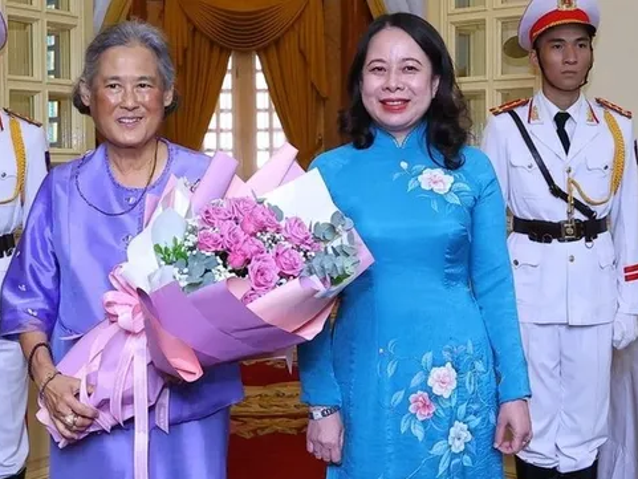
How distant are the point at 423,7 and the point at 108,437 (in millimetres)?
4691

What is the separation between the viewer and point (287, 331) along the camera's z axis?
1.62 meters

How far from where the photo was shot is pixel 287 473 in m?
4.15

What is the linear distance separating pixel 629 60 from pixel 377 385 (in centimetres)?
243

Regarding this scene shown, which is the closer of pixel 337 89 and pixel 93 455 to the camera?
pixel 93 455

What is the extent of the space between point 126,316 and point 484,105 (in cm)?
293

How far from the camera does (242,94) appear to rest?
30.3 ft

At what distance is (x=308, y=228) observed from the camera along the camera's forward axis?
1650 millimetres

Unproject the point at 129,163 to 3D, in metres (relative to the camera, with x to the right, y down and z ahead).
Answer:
(-0.38, -0.15, 1.97)

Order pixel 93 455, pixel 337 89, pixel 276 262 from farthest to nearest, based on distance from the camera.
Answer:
pixel 337 89 → pixel 93 455 → pixel 276 262

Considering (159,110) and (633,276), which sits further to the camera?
(633,276)

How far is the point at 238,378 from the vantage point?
196 cm

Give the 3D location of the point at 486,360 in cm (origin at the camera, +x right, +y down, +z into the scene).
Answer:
(34, 24, 204)

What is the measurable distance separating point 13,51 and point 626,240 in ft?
8.38

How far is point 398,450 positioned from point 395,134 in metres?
0.64

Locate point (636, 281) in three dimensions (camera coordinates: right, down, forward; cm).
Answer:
(105, 14, 336)

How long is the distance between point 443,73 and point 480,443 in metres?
0.76

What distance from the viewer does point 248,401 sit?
18.3ft

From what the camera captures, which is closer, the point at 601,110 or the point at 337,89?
the point at 601,110

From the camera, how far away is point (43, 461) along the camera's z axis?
161 inches

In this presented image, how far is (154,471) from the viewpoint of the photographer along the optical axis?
1.88 metres

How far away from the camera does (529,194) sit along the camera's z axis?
3316 mm

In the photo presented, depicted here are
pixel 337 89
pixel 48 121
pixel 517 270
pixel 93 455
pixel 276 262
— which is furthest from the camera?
pixel 337 89
